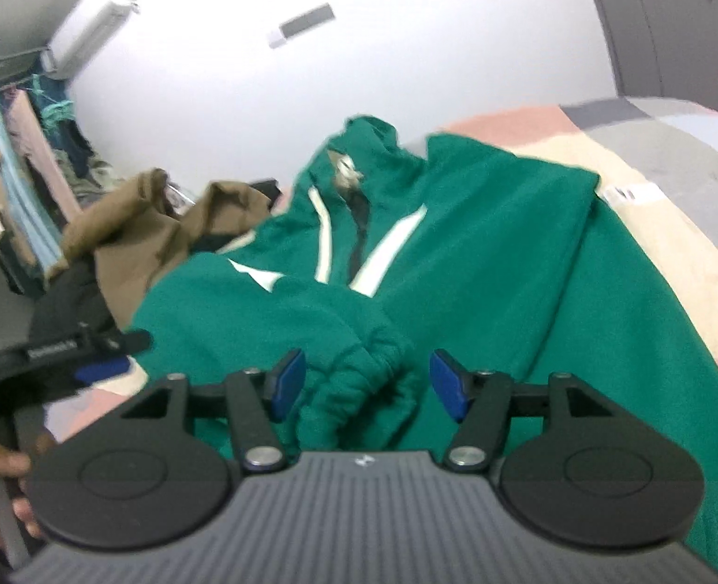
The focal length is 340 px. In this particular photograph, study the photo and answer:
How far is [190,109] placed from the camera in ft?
5.534

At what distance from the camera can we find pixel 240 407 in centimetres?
7.6

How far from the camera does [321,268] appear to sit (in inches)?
16.53

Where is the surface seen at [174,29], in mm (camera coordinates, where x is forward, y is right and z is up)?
(1366, -1101, 1502)

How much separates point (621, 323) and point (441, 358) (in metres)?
0.151

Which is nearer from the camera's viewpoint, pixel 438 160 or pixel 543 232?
pixel 543 232

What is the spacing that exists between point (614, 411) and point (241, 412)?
0.089 meters

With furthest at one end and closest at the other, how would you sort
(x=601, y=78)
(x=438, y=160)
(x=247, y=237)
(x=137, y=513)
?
(x=601, y=78) → (x=247, y=237) → (x=438, y=160) → (x=137, y=513)

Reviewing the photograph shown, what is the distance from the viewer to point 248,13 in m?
1.341

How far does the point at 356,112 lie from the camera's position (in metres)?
1.689

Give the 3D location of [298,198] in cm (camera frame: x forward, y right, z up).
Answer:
(56.2, -10.3, 15.8)

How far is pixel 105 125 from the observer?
1.729 meters

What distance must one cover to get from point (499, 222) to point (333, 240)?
238mm

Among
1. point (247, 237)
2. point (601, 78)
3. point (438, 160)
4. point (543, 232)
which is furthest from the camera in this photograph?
point (601, 78)

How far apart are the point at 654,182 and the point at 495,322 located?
28.6cm

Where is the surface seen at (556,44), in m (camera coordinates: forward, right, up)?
(1.301, 1.086, 1.347)

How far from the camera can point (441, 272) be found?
0.267 m

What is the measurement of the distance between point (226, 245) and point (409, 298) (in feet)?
1.663

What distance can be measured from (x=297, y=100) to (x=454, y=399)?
1.930 meters

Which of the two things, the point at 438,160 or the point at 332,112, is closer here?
the point at 438,160

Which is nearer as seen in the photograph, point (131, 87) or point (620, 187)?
point (620, 187)

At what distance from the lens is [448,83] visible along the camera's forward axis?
1551 mm

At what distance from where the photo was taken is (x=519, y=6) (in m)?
1.211
